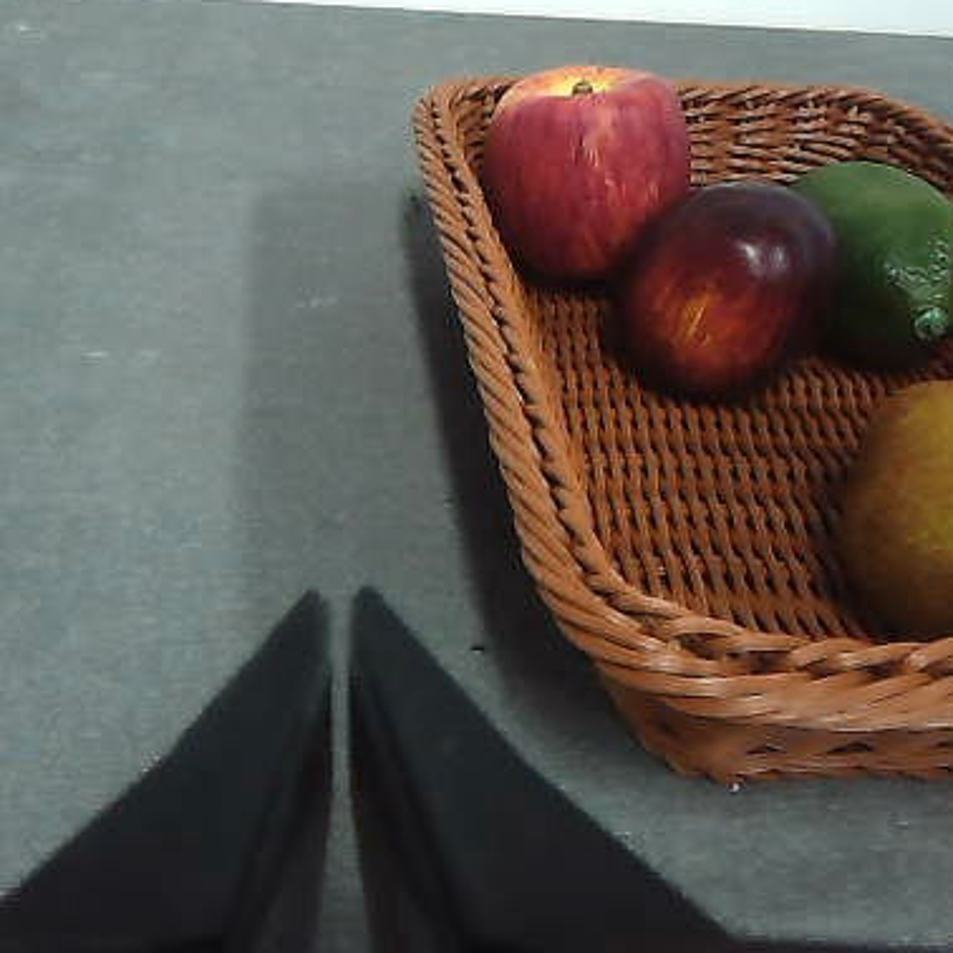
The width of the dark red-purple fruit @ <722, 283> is 0.068 m.
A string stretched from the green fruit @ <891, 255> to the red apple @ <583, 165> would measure 0.095 m.
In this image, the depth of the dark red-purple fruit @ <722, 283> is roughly 0.321 m.
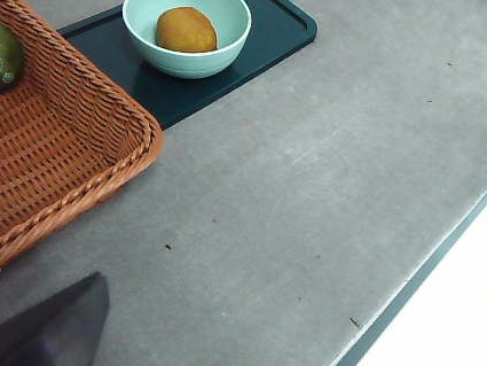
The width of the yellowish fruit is 0.056 m.
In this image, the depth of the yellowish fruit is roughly 0.500 m.
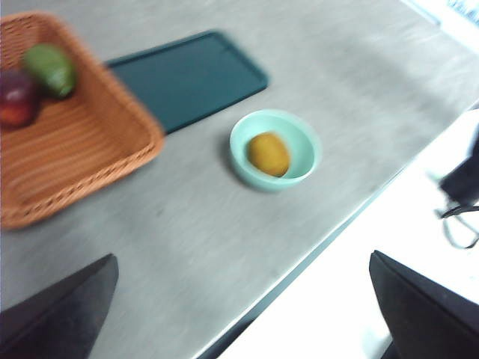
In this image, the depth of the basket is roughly 0.412 m.
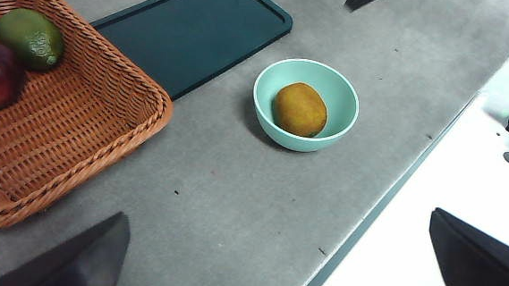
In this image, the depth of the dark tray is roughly 0.561 m.
